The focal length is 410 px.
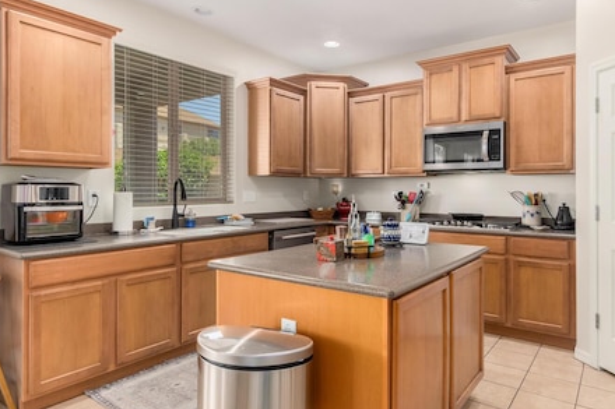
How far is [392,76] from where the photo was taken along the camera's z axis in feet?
16.5

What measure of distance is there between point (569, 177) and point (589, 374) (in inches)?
69.4

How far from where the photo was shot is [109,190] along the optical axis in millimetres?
3480

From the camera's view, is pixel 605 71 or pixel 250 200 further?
pixel 250 200

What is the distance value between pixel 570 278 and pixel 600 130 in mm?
1207

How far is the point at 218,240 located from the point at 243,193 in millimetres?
1233

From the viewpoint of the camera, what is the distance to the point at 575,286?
320 cm

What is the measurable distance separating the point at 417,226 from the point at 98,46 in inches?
103

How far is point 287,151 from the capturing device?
4.68m

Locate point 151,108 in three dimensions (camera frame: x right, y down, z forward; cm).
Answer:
(-142, -89, 383)

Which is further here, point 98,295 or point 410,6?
point 410,6

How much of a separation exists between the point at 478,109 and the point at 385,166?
49.7 inches

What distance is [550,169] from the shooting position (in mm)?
3552

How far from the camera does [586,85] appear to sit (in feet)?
9.84

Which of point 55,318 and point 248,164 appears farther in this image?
point 248,164

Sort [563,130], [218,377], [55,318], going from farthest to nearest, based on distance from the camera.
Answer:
[563,130]
[55,318]
[218,377]

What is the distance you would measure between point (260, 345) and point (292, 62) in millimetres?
4347

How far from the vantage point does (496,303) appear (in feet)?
11.9

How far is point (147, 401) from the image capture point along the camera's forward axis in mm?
2703

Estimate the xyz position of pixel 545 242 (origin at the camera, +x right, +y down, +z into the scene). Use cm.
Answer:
(201, 31, 333)

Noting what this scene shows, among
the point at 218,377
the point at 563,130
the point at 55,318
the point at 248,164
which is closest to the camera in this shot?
the point at 218,377

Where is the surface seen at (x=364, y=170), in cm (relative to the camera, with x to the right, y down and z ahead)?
(70, -41, 493)

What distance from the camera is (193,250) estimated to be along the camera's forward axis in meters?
3.33
